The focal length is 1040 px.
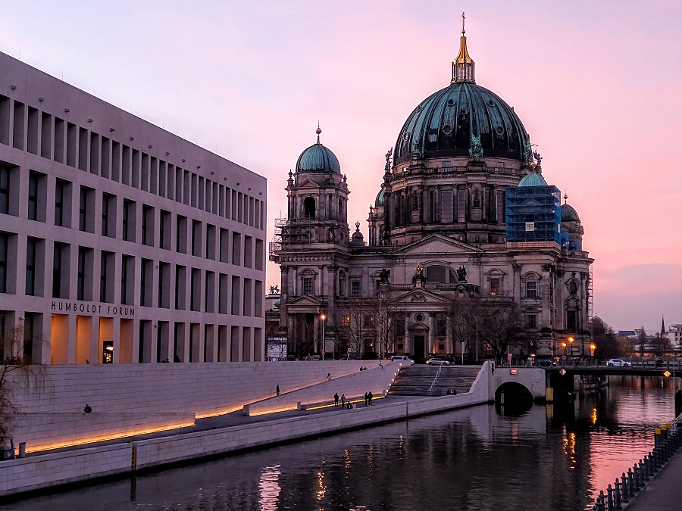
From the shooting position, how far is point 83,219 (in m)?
64.6

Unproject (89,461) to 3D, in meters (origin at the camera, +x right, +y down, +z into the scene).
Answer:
(-10.95, 8.99, 45.12)

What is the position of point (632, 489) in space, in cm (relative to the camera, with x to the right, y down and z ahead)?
(1109, 891, 3941)

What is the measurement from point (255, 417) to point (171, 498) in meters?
26.2

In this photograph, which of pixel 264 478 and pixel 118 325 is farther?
pixel 118 325

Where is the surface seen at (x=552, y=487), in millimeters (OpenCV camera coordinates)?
(9898, 10872, 48375)

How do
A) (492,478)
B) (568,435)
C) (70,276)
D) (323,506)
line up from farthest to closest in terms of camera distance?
(568,435)
(70,276)
(492,478)
(323,506)

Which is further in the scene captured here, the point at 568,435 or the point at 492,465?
the point at 568,435

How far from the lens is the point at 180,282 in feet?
254

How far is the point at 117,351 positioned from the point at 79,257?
7213 millimetres

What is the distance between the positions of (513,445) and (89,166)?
1272 inches

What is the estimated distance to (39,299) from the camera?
5972 cm

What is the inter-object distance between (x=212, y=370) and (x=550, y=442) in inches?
909

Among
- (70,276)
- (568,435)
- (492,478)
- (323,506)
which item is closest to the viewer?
(323,506)

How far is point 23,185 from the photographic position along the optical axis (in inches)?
2281

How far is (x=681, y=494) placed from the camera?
3919 cm

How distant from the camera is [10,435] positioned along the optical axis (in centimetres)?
4569

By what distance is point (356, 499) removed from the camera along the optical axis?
44.7m

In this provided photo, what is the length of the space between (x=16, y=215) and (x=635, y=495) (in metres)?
36.5

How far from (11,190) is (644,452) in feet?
133

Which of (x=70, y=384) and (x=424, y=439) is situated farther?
(x=424, y=439)

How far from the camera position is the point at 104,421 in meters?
53.2

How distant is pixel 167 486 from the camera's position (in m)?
45.9
